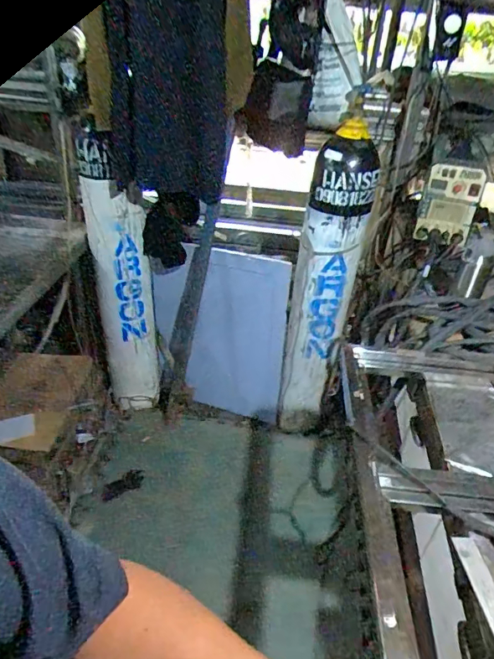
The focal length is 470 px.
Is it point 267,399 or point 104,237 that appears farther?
point 267,399

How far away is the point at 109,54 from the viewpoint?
46.42 inches

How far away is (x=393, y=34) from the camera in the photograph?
81.04 inches

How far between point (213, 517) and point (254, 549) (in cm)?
22.4

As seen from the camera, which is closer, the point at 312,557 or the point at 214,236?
the point at 312,557

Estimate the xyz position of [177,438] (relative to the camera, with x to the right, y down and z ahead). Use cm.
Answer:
(-29.1, 45.6, 198.3)

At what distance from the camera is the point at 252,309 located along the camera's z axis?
6.009 feet

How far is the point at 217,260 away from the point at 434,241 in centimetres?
76.0

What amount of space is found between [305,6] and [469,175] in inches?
25.16

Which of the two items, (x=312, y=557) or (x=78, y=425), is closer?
(x=312, y=557)

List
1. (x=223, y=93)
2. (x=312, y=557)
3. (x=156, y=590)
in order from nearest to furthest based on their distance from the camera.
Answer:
(x=156, y=590) → (x=223, y=93) → (x=312, y=557)

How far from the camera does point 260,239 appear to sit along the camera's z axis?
2258mm

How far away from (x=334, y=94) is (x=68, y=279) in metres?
1.164

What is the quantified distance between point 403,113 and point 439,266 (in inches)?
20.63

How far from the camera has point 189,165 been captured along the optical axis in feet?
5.258

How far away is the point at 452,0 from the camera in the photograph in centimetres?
128.2

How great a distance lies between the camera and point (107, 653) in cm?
32.3

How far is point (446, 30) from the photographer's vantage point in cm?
137.3

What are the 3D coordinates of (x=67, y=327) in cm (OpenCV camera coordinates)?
(-78.7, -0.9, 206.5)

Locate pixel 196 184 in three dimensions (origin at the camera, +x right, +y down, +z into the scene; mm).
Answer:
(-180, -517, 1677)

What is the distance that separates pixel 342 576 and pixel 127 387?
1104 millimetres

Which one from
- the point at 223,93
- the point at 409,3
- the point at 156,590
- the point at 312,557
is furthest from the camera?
the point at 409,3

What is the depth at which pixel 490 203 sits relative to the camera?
2239mm
